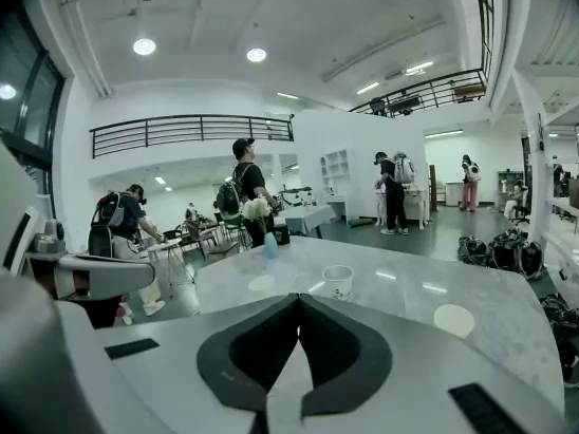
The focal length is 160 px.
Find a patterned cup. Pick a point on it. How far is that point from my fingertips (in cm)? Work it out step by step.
Where the fingertips would meet: pixel (289, 292), depth: about 10.7 cm
Patterned cup: pixel (338, 281), depth: about 34.6 cm
Forward = object depth - fingertip depth = 34.6 - 10.7 = 23.9 cm
Right of the fingertips: about 9.6 cm
Down from the fingertips: about 9.2 cm
Distance = sqrt(forward^2 + right^2 + down^2) = sqrt(23.9^2 + 9.6^2 + 9.2^2) = 27.3 cm
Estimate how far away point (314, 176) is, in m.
4.727
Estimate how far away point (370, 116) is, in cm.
322.4
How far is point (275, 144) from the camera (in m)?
4.883
